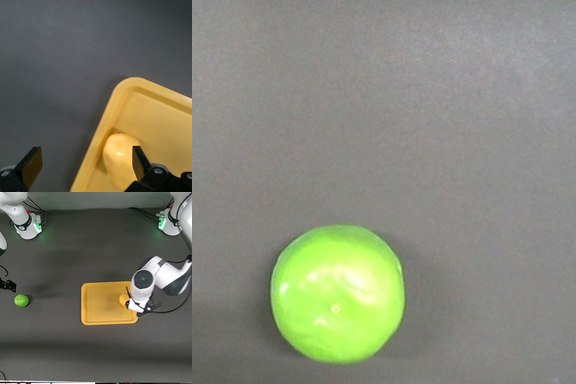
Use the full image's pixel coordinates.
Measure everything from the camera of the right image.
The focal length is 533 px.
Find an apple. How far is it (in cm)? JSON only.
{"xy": [339, 295], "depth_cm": 27.2}
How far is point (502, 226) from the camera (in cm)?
33.6
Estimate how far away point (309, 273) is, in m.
0.28
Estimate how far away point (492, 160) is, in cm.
33.2
